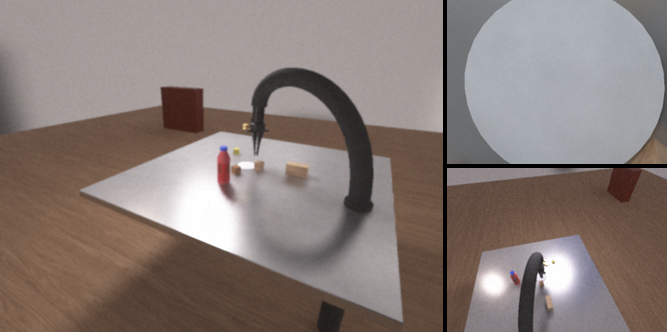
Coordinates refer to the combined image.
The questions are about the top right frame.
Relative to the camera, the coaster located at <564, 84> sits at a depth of 7 in.
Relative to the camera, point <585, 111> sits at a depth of 7 in.
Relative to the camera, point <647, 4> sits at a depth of 6 in.
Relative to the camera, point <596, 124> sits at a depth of 7 in.
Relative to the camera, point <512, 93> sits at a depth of 7 in.
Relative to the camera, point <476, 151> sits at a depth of 7 in.
